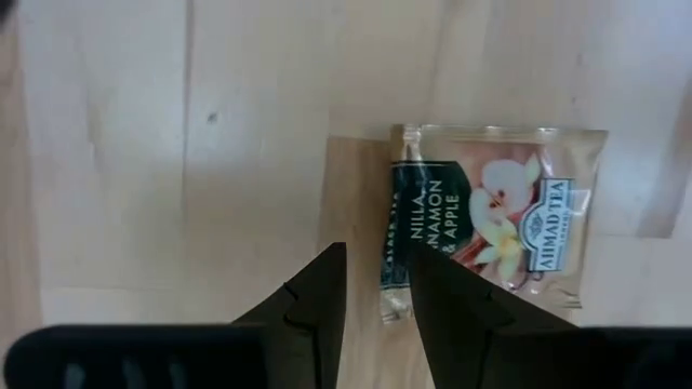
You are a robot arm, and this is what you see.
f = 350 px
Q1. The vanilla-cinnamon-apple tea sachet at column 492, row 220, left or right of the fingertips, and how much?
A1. Right by 1.5 inches.

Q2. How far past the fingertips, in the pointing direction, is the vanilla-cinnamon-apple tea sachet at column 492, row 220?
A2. 0.5 inches.

